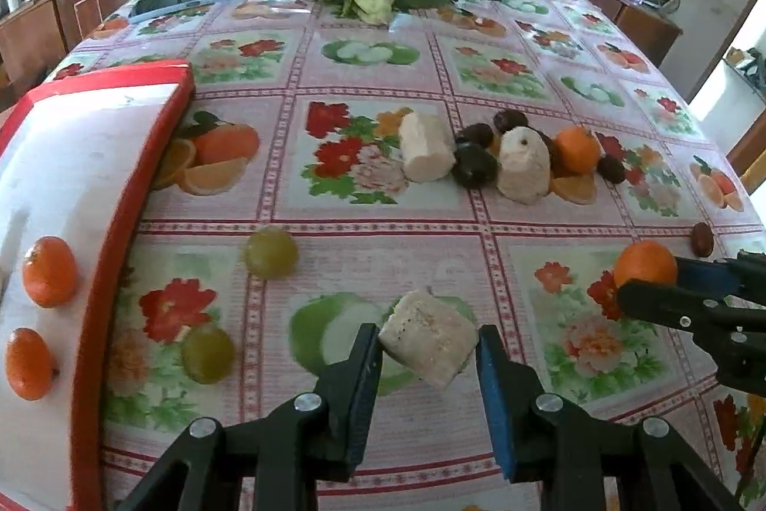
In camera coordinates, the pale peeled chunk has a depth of 0.11 metres.
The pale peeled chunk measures 0.03 metres across.
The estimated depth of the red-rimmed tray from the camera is 0.13 metres.
